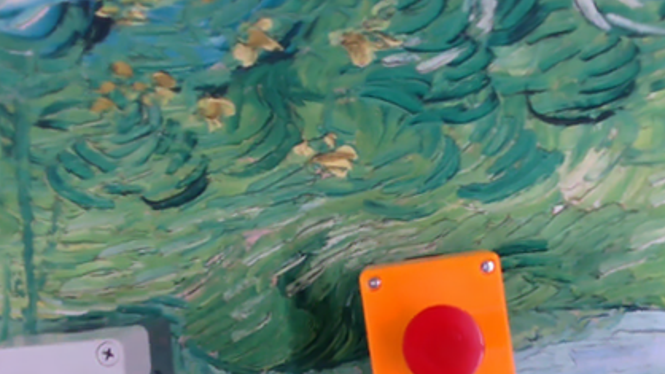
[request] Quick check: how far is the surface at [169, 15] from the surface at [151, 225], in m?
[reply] 0.125 m
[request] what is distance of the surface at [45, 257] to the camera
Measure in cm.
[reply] 44.1 cm
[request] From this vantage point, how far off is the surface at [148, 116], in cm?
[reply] 43.9 cm
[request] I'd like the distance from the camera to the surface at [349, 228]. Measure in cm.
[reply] 43.0 cm
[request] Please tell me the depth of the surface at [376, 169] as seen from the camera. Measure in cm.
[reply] 43.0 cm
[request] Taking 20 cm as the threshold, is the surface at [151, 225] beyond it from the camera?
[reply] yes
